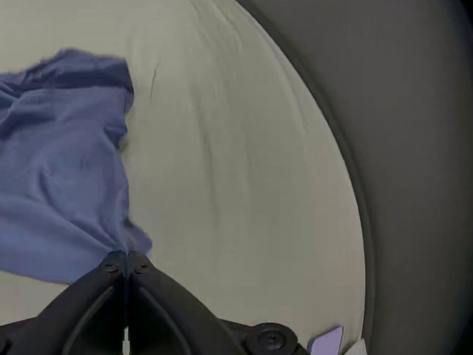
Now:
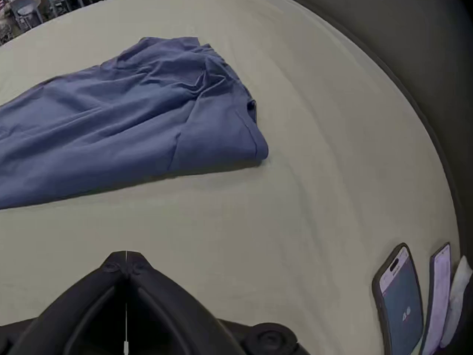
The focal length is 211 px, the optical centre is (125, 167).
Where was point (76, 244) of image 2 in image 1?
out of view
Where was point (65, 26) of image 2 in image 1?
[14, 2]
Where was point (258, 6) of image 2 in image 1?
[215, 23]
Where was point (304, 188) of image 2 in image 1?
[164, 258]
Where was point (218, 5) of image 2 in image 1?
[172, 12]
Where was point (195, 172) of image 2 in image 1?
hidden
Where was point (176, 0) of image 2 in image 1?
out of view
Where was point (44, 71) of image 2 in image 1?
out of view
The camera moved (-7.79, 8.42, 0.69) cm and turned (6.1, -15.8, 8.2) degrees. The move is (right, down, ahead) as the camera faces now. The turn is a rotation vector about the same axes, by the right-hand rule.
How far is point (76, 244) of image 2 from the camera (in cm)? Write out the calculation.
Same point in image 1: out of view, so can't triangulate
Depth ~ 21.2 cm
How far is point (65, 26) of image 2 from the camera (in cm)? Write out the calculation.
Same point in image 1: (14, 2)
Lens distortion: too large to triangulate
Depth ~ 76.1 cm
